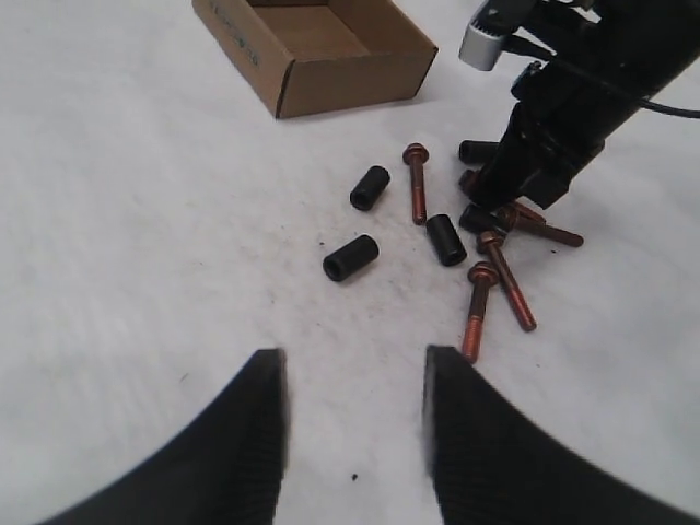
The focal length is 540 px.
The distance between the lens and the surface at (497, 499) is 7.3cm.
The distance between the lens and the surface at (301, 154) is 39.5cm.
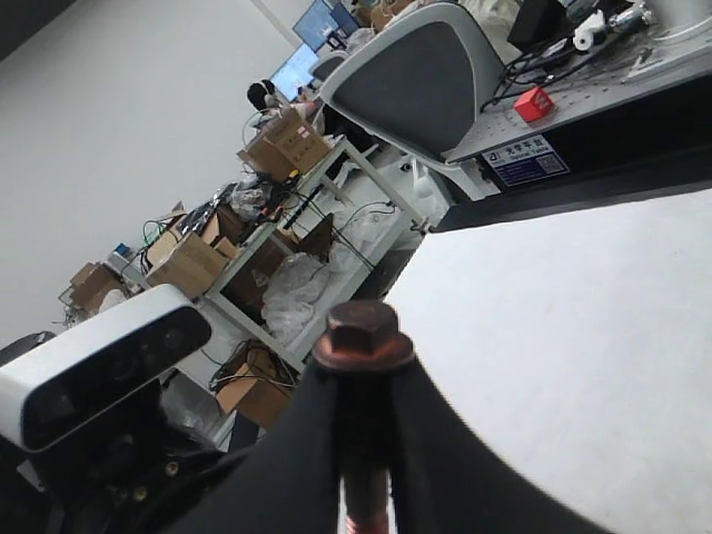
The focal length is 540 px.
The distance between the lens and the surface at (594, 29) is 67.7cm.
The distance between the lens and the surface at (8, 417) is 20.3cm.
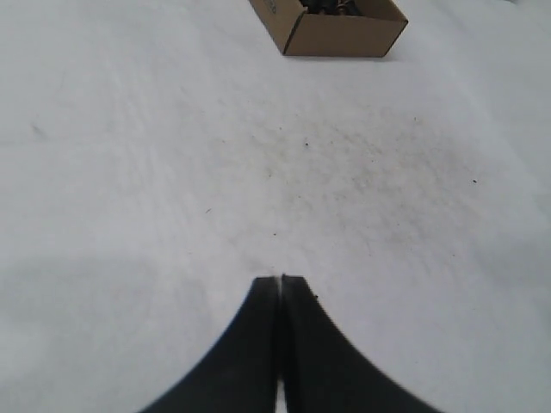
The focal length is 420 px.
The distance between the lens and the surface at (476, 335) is 31.8cm.
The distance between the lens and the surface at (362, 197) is 36.0cm.
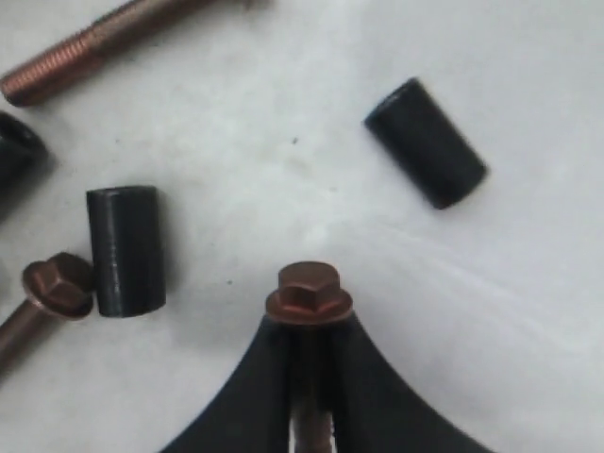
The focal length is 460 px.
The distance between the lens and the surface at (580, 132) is 13.0cm.
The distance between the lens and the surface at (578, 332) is 14.4cm.
